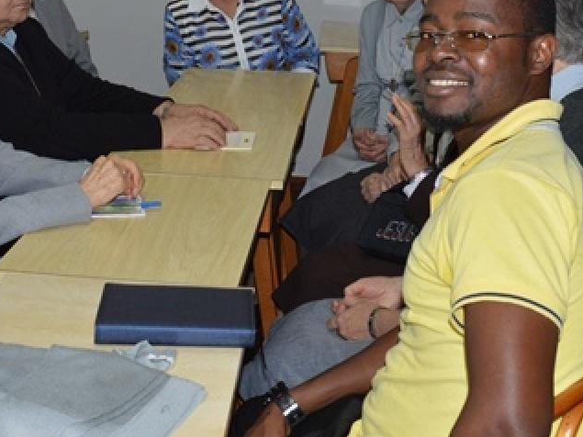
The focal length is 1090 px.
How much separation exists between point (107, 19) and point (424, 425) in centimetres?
433

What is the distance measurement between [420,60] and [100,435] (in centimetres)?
75

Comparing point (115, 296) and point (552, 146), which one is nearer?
point (552, 146)

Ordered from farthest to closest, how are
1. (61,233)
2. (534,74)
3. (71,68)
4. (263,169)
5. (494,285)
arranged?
1. (71,68)
2. (263,169)
3. (61,233)
4. (534,74)
5. (494,285)

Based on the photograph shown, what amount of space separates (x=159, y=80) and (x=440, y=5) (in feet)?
13.4

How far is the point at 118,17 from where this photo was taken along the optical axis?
552 cm

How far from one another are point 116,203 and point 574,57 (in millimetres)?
1046

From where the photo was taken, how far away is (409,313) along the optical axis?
1.60 meters

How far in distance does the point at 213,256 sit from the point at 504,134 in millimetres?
800

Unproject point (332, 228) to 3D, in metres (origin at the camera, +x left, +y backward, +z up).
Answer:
(-0.12, -3.15, -0.03)

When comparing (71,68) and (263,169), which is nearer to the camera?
(263,169)

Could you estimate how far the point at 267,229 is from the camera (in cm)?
294

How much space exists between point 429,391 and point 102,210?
108 cm

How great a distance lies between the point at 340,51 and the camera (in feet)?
15.4

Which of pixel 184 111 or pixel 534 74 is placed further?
pixel 184 111

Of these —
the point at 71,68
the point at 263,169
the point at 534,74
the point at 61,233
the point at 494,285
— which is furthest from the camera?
the point at 71,68

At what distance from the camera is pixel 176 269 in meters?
2.10

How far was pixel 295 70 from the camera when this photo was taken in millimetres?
4366

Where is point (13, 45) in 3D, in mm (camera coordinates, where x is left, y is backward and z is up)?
(859, -3301, 533)

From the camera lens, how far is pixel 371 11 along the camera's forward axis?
408cm

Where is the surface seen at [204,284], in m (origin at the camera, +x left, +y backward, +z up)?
(0.16, -2.04, -0.12)

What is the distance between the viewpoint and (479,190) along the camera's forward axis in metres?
1.41

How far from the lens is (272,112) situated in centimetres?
345
